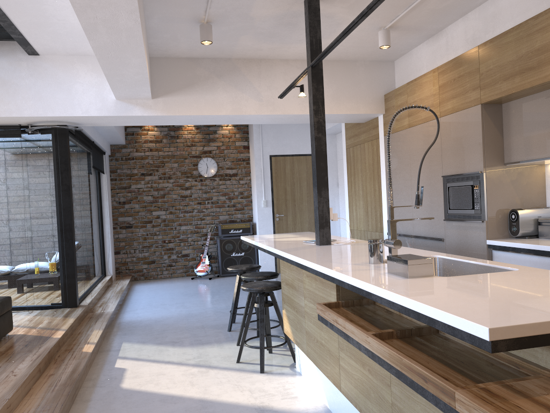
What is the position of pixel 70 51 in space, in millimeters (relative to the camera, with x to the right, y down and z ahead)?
(-2035, -1611, 4742)

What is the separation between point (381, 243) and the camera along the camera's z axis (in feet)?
8.37

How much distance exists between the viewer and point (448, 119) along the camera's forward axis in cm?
438

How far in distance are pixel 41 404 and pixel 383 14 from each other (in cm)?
398

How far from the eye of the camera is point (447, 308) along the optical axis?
58.1 inches

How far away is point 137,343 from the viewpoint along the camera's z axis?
4501mm

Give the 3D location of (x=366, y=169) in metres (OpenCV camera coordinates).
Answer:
(1.20, -0.58, 6.22)

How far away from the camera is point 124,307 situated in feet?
20.4

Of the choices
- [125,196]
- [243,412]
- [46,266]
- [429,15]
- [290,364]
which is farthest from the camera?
[125,196]

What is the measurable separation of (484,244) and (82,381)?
335 centimetres

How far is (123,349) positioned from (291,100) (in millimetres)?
3138

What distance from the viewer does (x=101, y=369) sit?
3.81 m

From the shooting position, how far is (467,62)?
13.4 feet

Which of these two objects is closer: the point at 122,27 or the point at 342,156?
the point at 122,27

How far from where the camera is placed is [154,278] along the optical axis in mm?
8552

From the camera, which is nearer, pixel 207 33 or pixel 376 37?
pixel 207 33

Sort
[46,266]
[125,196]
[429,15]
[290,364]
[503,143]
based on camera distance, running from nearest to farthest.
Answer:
1. [290,364]
2. [503,143]
3. [429,15]
4. [46,266]
5. [125,196]

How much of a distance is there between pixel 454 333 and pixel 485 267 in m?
1.10

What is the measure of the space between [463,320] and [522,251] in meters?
2.58

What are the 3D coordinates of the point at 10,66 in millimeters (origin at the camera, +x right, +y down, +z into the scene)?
(-2629, -1463, 4734)

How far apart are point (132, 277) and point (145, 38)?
5.51 meters

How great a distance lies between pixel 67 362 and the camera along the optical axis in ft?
12.2

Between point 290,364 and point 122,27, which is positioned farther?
point 290,364
